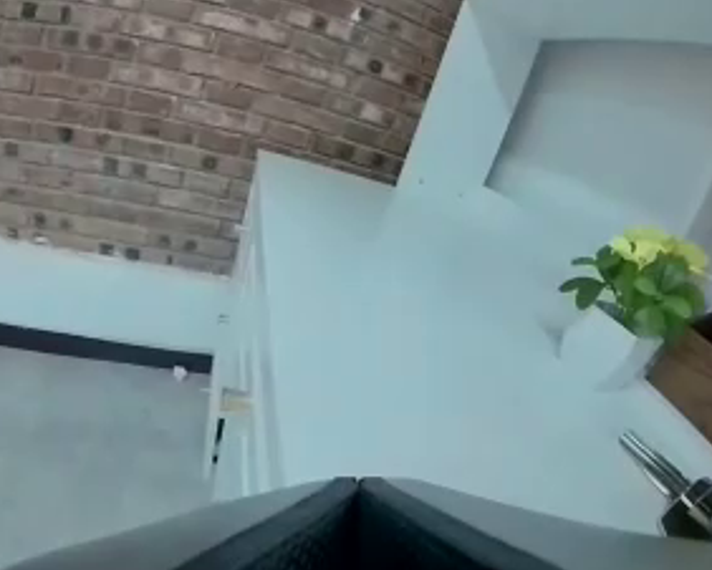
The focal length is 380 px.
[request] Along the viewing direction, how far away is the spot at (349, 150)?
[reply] 100.4 cm
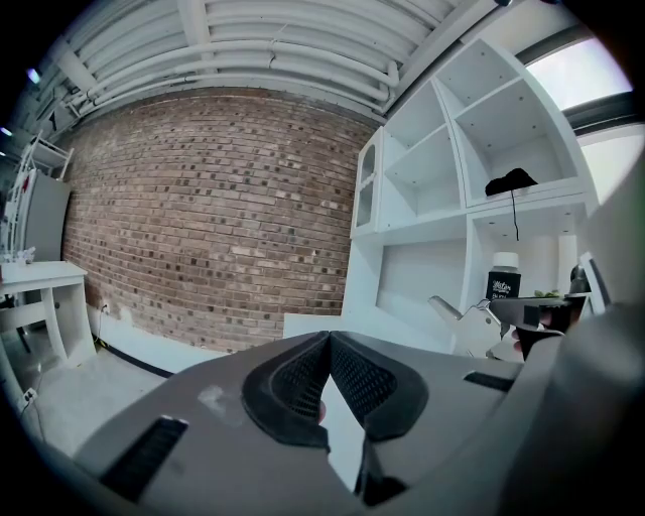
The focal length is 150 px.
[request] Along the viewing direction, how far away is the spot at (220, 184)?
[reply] 82.8 cm
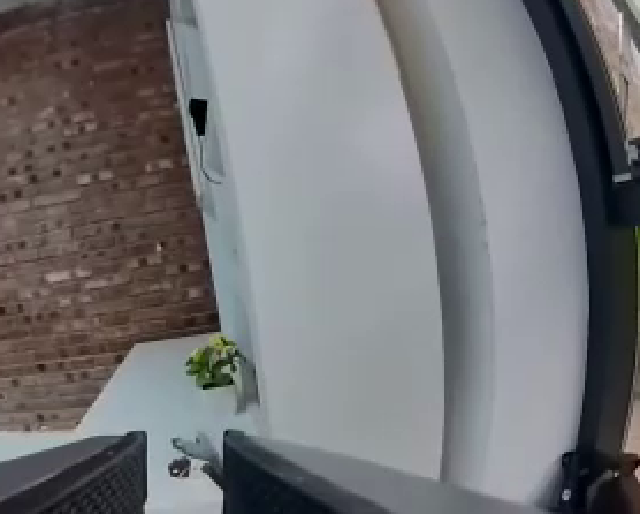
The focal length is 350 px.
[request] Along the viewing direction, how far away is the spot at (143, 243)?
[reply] 131.8 cm
